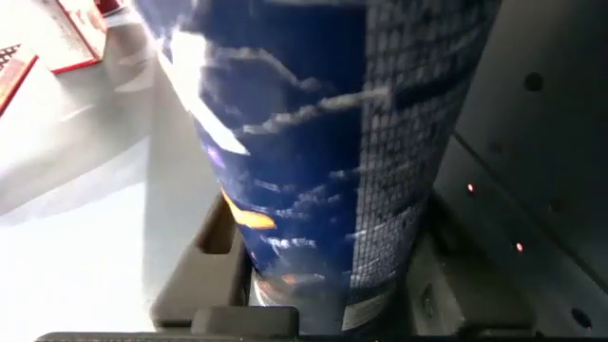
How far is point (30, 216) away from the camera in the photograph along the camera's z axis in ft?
0.689

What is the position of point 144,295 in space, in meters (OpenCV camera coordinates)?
(-0.085, 0.068, 0.166)

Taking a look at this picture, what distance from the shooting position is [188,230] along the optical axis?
0.190 metres

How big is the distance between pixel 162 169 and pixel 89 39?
0.719 feet

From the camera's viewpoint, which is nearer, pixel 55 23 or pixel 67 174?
pixel 67 174

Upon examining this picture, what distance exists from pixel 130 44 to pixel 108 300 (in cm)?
31.6

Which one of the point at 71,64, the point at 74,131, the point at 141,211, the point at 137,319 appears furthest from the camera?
the point at 71,64

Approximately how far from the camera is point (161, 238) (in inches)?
7.44

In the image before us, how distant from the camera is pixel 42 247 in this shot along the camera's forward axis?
193 mm

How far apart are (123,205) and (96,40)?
25.2 centimetres

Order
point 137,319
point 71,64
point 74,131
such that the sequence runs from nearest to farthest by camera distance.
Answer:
1. point 137,319
2. point 74,131
3. point 71,64

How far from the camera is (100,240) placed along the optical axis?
0.192m

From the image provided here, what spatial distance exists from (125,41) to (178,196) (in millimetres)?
275

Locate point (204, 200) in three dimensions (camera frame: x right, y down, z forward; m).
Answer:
(-0.064, 0.020, 0.203)

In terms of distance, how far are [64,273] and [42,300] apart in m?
0.016

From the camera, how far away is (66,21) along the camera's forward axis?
30.4cm

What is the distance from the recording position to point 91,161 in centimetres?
24.0

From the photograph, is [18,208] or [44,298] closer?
[44,298]

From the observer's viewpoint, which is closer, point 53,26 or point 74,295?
point 74,295

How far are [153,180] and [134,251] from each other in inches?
2.13

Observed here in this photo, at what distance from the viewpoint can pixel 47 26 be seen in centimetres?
29.9

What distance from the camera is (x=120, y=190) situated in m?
0.217

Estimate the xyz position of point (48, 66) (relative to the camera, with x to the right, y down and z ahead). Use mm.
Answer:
(-269, -109, 327)
